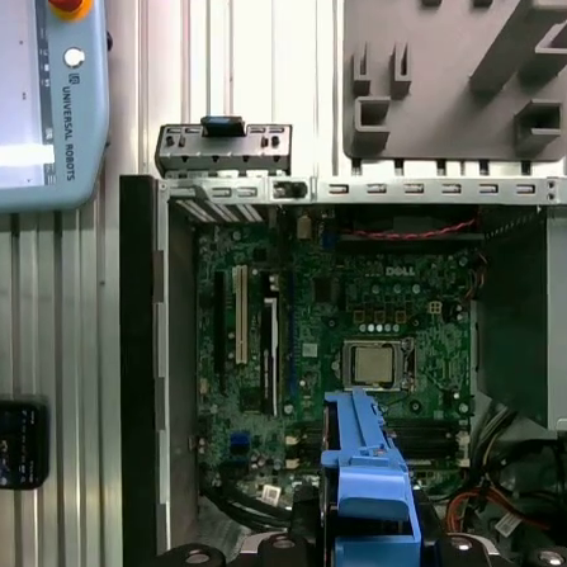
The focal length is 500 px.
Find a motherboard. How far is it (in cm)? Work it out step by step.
Location: (313, 307)
Edge pixels: (199, 358), (470, 356)
Size in the image = √((470 - 199)² + (358 - 356)²) = 271 px
Physical size ≈ 24.3 cm
Depth = focal length × physical size / size in the image = 500 × 24.3 / 271 = 44.8 cm
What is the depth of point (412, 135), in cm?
45.9
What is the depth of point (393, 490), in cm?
12.0
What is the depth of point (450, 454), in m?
0.44
